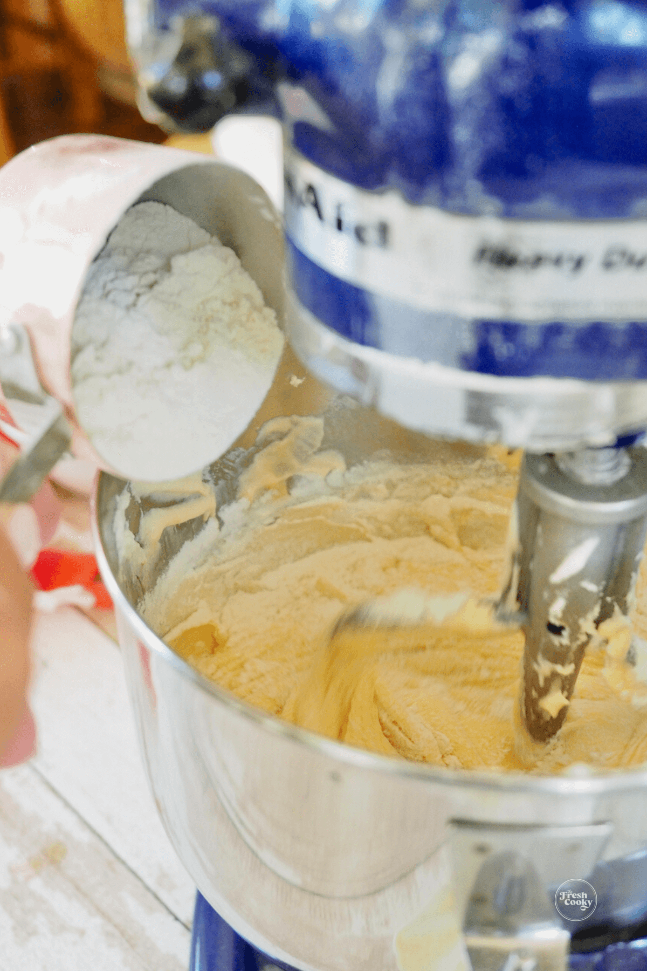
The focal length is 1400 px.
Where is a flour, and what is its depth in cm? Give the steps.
Location: (169, 346)
Edge pixels: (165, 478), (171, 208)
Size in the image = sqrt((171 - 165)^2 + (478 - 208)^2) = 270 px
Actual size ≈ 8.0 cm
Distance from the camera = focal length * actual size / size in the image = 1400 * 8.0 / 270 = 41.5 cm
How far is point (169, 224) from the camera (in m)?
0.42
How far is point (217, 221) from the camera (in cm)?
42.2
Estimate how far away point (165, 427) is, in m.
0.41
